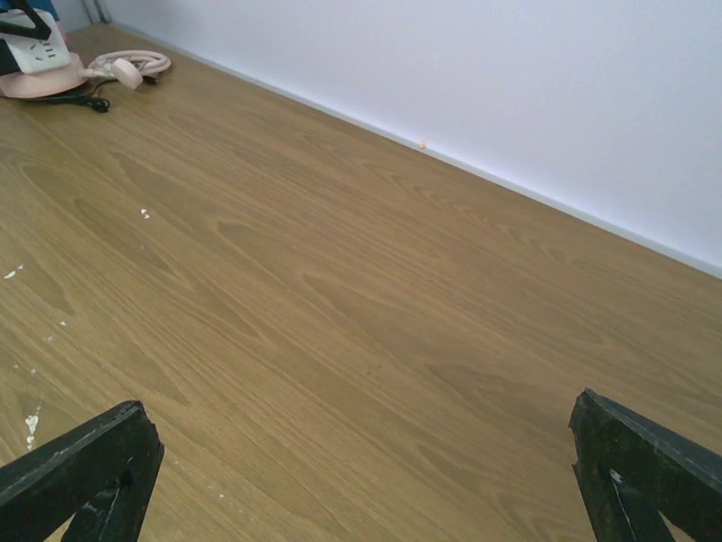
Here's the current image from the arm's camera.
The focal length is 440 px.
The spot at pixel <202, 104> lies at roughly 580 mm from the camera.
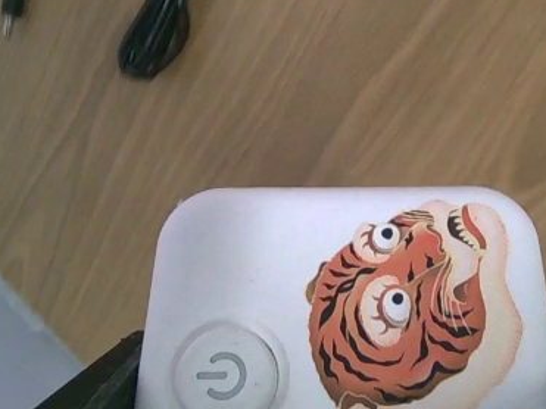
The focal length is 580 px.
The spot at pixel <507, 43> lies at roughly 168 mm from the camera.
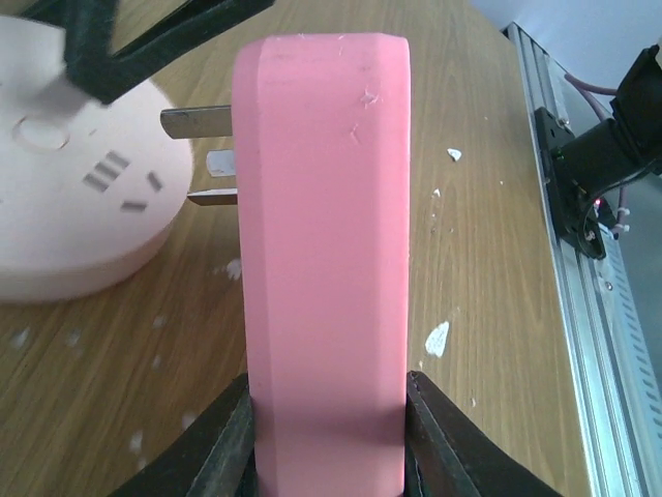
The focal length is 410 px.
The spot at pixel <527, 291> lies at roughly 314 mm from the camera.
